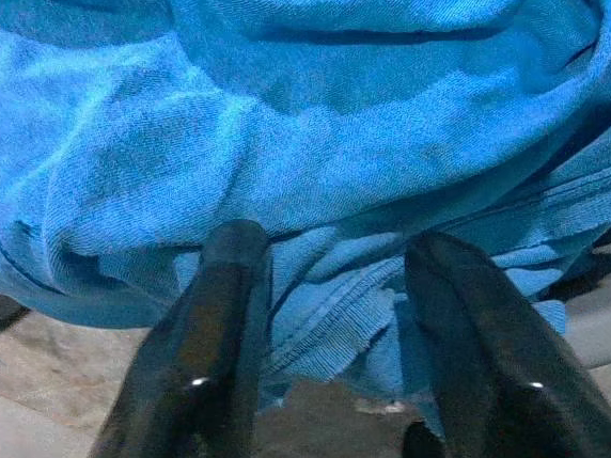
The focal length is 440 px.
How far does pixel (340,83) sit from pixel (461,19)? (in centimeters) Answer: 3.2 cm
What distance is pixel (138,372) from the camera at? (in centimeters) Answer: 6.3 cm
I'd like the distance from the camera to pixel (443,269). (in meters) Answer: 0.081 m
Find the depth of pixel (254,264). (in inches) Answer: 3.4 in
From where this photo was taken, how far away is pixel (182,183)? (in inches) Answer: 4.0 in
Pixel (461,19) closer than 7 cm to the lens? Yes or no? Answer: No
